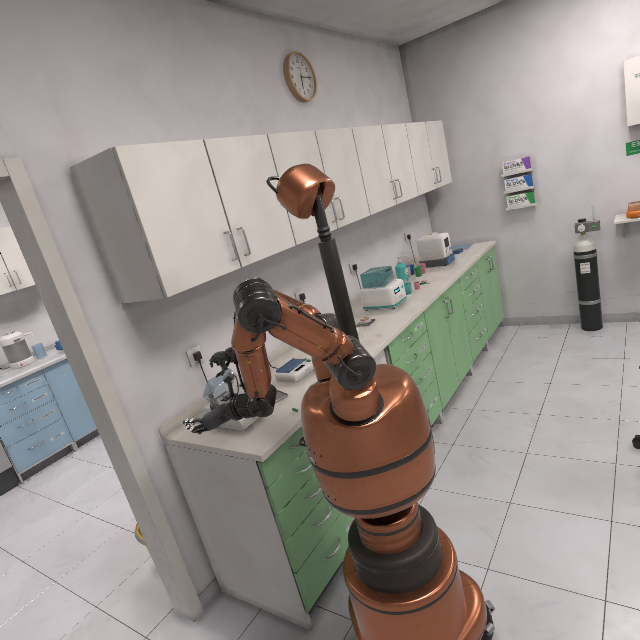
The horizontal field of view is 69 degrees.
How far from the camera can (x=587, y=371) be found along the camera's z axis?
11.227 feet

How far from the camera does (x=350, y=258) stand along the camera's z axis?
11.232 ft

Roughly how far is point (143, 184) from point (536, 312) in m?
3.910

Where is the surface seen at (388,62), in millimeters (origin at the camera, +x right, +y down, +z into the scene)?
(605, -2276, 4076)

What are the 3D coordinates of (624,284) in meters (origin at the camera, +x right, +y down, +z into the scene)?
(2.619, -0.305, 3.966)

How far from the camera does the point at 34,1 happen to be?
1.709 metres

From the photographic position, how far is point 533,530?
2174mm

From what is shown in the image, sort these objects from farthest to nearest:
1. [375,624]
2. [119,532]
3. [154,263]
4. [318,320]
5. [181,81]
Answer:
[119,532]
[181,81]
[154,263]
[375,624]
[318,320]

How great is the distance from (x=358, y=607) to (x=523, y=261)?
144.15 inches

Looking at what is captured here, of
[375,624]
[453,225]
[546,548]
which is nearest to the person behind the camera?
[375,624]

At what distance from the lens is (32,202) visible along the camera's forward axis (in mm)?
1660

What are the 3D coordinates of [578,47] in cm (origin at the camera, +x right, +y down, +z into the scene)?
(199.6, -210.4, 356.2)

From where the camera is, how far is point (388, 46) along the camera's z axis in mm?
4090

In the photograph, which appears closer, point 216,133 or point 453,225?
point 216,133

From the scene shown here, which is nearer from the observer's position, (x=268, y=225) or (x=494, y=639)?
(x=494, y=639)

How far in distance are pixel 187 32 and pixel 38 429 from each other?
3.482 metres

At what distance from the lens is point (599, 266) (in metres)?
4.019

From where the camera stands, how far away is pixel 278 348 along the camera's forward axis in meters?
2.716

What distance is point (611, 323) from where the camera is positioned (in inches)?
161.41

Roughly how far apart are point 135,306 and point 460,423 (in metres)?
2.266

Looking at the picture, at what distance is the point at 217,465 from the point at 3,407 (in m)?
2.957

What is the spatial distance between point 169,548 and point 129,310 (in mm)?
1073

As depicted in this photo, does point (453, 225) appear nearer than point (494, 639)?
No
